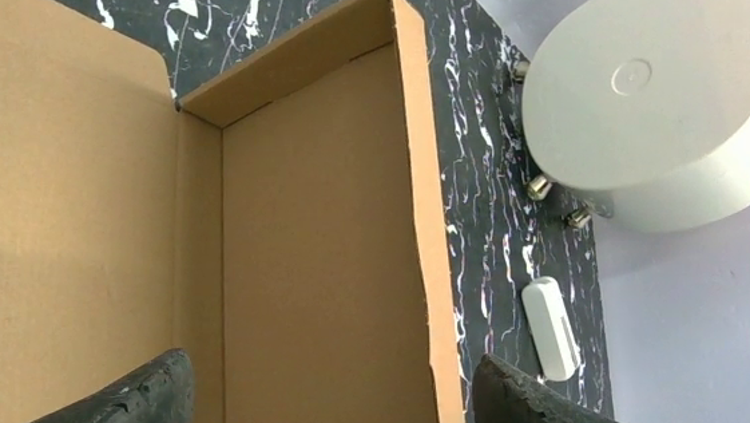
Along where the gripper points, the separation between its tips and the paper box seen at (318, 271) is 88 mm.
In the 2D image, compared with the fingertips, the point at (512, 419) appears lower.
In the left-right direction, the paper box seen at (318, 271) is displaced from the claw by 7 mm left.
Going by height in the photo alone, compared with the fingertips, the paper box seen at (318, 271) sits higher.
